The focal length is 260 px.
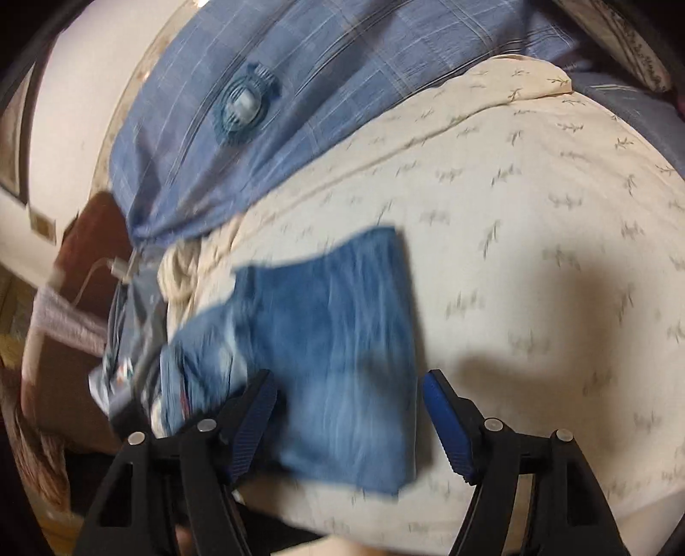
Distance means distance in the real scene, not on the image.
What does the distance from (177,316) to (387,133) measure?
1.647 feet

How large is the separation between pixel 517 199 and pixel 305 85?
344mm

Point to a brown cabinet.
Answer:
(99,240)

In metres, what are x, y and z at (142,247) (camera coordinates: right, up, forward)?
(-0.579, 0.149, 0.571)

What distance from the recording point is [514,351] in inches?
4.86

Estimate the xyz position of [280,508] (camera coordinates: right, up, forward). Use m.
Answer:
(-0.063, -0.198, 0.185)

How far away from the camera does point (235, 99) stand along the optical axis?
322 millimetres

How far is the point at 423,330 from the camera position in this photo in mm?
163

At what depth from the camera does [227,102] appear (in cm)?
32.9

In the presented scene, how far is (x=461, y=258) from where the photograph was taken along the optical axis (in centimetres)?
16.4

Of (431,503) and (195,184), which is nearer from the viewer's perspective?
(431,503)

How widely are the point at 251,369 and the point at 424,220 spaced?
0.202m

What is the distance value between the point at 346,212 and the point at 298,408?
19.3 centimetres

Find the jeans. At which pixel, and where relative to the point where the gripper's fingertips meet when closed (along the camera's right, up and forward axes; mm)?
(338,351), offset (-7, 1, 51)

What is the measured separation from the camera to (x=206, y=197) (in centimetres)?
44.8

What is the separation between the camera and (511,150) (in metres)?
0.155

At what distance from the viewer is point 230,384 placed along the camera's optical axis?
0.854ft

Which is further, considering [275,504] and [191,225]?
[191,225]

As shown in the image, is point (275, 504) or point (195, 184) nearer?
point (275, 504)
